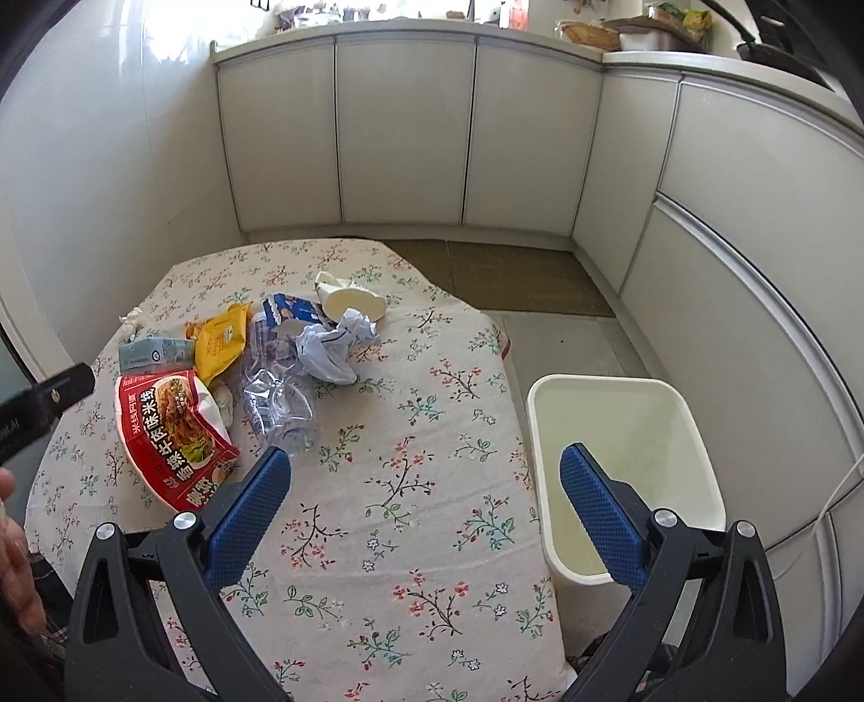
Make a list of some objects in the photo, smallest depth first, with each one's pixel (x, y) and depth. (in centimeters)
- light blue box: [146, 355], 22.5 cm
- crumpled white paper: [222, 395], 28.1 cm
- clear plastic bottle: [276, 392], 28.7 cm
- crumpled white paper: [322, 353], 28.9 cm
- yellow snack wrapper: [221, 339], 32.0 cm
- white paper cup: [336, 295], 34.6 cm
- white plastic bin: [642, 433], 37.9 cm

